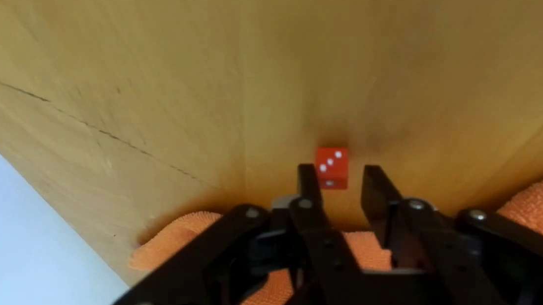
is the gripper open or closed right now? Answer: it's open, with a gap between its two fingers.
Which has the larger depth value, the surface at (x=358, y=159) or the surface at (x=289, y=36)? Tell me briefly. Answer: The surface at (x=358, y=159) is further away.
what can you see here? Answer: a red die, orange cloth, a wooden surface and black gripper fingers
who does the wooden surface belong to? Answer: i can't tell who owns it from a photo.
